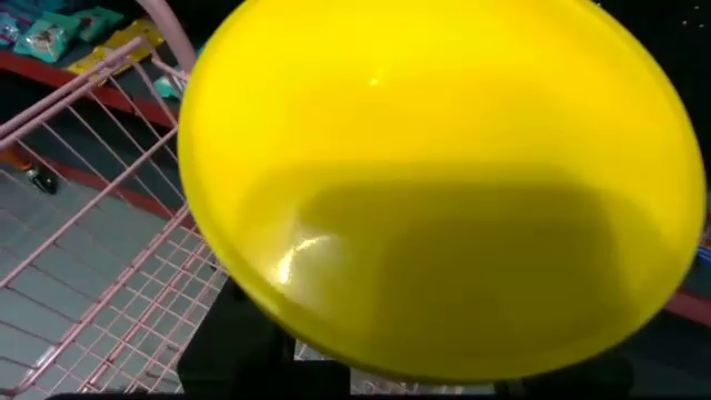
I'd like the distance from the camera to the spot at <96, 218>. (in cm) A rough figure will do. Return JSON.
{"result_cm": 113}
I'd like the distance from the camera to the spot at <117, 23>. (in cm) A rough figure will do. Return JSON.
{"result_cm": 85}
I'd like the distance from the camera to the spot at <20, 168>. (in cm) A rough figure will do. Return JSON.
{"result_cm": 114}
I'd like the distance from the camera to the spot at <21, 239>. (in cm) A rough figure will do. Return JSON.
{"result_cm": 112}
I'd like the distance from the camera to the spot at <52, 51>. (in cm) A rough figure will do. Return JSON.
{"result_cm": 77}
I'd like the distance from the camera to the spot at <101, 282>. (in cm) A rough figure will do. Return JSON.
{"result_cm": 102}
